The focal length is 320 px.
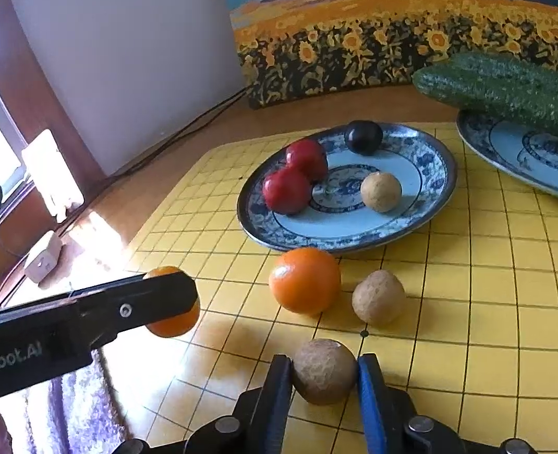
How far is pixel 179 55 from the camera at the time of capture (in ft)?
1.556

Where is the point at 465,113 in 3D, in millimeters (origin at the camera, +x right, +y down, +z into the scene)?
(145, -100, 218)

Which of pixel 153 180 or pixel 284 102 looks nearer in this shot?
pixel 153 180

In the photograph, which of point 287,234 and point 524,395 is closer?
point 524,395

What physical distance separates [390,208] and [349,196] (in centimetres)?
3.6

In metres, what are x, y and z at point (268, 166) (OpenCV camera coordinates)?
(-0.009, -0.048, 0.254)

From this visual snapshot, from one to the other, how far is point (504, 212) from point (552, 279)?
54mm

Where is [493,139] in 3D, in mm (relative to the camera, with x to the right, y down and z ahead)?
(160, -75, 201)

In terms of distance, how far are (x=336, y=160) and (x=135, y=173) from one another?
0.347 m

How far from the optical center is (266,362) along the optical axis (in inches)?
5.56

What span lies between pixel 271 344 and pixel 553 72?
0.297 metres

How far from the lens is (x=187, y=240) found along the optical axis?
0.245m

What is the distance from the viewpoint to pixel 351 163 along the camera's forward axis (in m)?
0.236

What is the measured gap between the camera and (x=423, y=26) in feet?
1.047

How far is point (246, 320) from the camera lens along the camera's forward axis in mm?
165

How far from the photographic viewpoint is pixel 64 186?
1.522 ft

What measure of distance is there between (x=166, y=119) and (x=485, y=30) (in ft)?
1.667

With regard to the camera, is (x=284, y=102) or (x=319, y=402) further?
(x=284, y=102)

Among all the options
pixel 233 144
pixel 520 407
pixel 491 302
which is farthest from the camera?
pixel 233 144

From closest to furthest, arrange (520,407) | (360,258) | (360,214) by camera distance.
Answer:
1. (520,407)
2. (360,258)
3. (360,214)

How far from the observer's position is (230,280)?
193mm

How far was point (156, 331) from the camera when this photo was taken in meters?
0.138

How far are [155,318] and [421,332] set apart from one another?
113 mm
